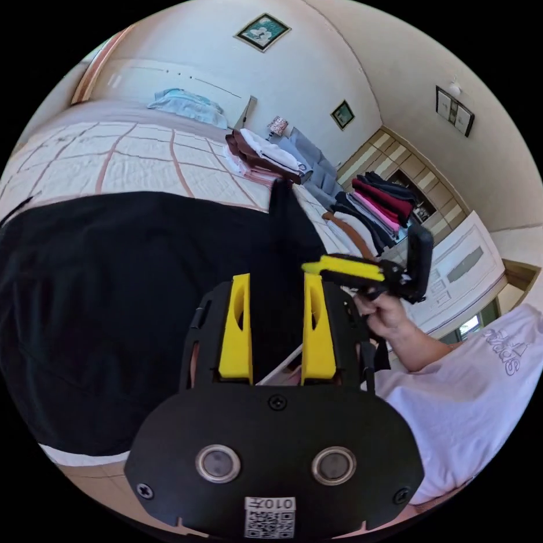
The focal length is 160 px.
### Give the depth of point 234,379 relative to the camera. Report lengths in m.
It's roughly 0.058 meters from the lens.

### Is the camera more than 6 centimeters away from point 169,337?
yes

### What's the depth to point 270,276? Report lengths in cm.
26.2 centimeters, roughly.

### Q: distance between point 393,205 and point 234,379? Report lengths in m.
They're about 0.838 meters apart.

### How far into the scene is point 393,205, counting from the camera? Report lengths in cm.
I'd estimate 57.5 centimeters.

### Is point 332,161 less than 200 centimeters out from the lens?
no

